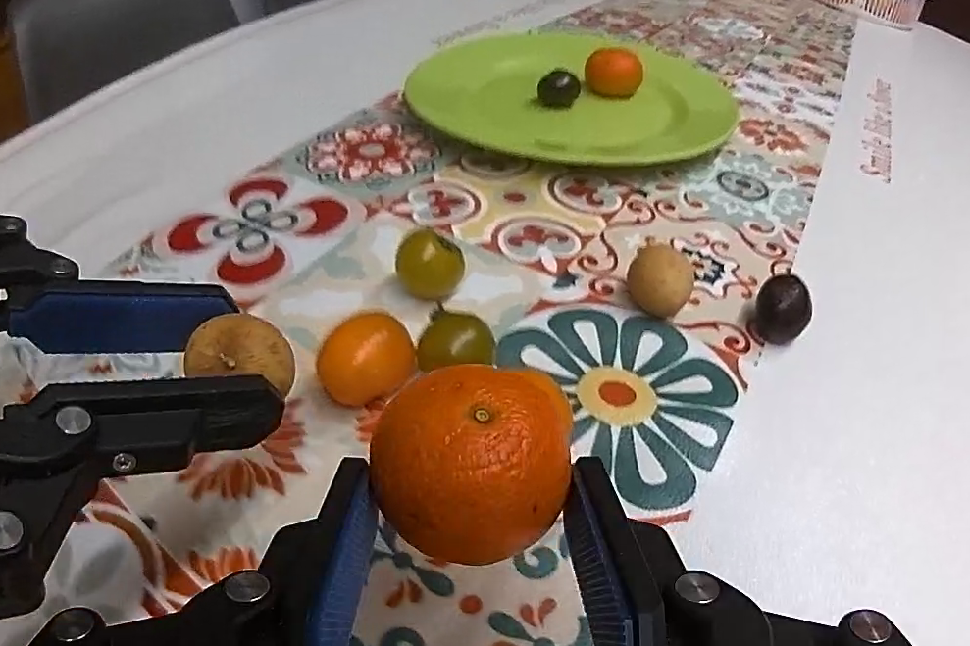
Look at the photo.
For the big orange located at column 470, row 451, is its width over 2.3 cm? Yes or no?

yes

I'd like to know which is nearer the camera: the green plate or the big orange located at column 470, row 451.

The big orange is nearer.

